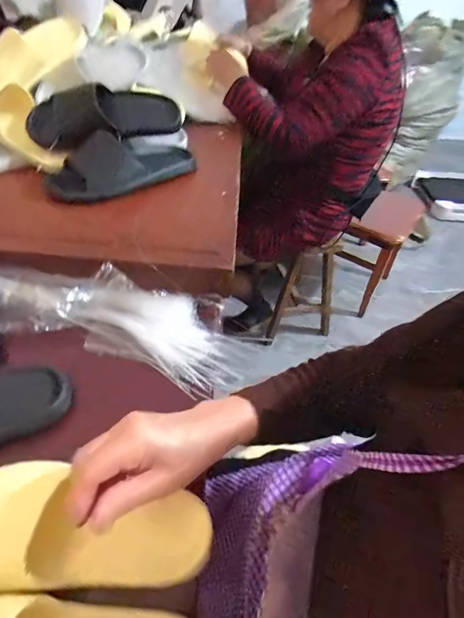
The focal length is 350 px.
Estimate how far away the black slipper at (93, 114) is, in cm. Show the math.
Edges: (27, 130), (178, 104)
Real size parallel to the image plane ≈ 29.6 cm
Size in the image = √((178 - 27)² + (130 - 104)²) = 153 px
Distance = focal length · real size / size in the image = 350 · 29.6 / 153 = 67.7 cm
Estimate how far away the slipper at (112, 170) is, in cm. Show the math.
Edges: (46, 178), (186, 139)
Real size parallel to the image plane ≈ 27.5 cm
Size in the image = √((186 - 46)² + (178 - 139)²) = 145 px
Distance = focal length · real size / size in the image = 350 · 27.5 / 145 = 66.4 cm
